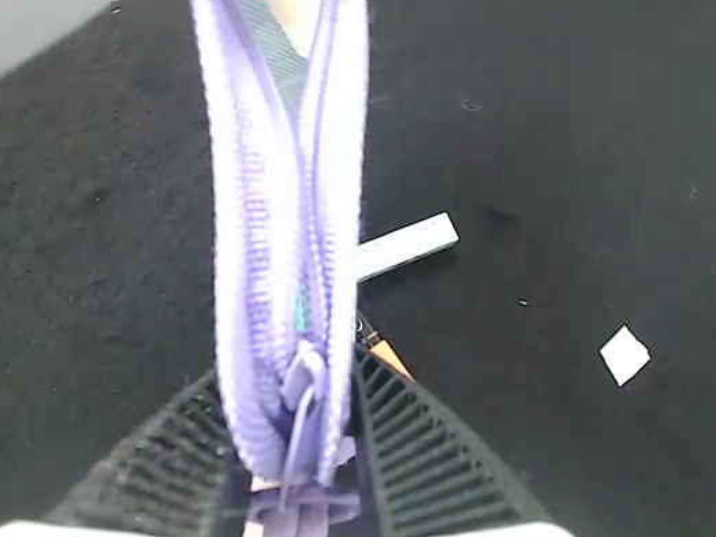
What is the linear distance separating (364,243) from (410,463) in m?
0.217

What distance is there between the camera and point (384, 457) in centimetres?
9.7

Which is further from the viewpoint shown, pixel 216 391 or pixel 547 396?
pixel 547 396

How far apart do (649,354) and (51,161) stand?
31.9 cm

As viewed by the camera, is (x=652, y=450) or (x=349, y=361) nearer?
(x=349, y=361)

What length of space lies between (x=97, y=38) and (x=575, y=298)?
0.285m

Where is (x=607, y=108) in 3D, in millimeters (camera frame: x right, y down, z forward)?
(140, -90, 352)

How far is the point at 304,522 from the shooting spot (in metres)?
0.118

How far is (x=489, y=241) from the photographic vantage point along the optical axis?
32.6 centimetres

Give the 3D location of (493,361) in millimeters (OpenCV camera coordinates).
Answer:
(68, 46, 313)

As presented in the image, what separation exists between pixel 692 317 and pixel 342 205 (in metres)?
0.289

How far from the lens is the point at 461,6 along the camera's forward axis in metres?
0.355

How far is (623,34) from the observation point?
1.195 ft

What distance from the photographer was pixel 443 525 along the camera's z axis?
8.4cm

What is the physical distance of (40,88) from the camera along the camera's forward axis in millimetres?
313

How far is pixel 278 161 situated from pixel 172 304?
8.37 inches

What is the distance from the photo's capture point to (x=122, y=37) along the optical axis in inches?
12.78

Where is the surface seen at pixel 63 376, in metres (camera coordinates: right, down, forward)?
(-0.137, 0.050, 0.286)

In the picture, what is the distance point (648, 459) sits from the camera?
31.2cm

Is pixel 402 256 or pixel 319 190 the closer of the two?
pixel 319 190

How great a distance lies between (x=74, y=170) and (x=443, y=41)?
0.210 meters
